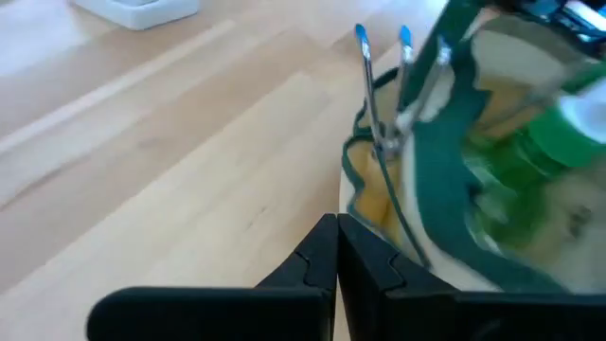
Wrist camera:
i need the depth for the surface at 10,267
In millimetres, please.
183
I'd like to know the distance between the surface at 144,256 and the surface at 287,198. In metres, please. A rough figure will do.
0.11
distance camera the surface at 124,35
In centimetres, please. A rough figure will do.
28
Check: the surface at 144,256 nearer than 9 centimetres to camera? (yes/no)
no
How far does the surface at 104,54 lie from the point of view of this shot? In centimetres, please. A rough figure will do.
26
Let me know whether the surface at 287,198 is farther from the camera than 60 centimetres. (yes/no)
no
